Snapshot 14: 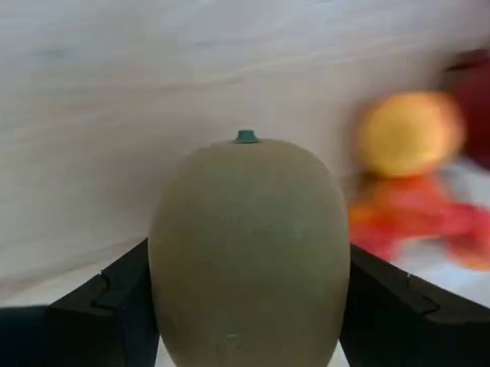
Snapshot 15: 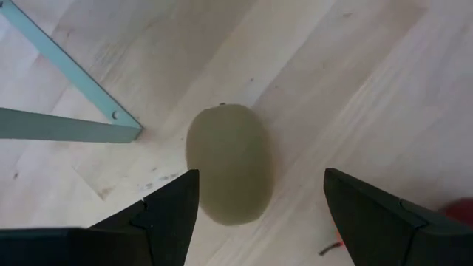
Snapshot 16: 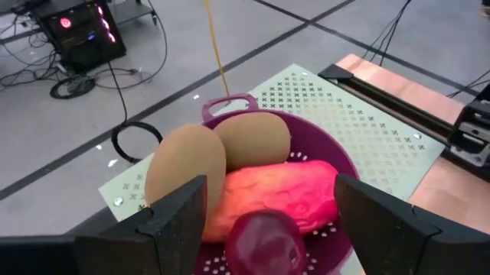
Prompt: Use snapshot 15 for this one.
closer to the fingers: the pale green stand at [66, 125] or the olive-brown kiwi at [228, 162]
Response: It's the olive-brown kiwi that's closer.

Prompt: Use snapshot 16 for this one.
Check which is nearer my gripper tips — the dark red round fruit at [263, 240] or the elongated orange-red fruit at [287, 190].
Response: The closer one is the dark red round fruit.

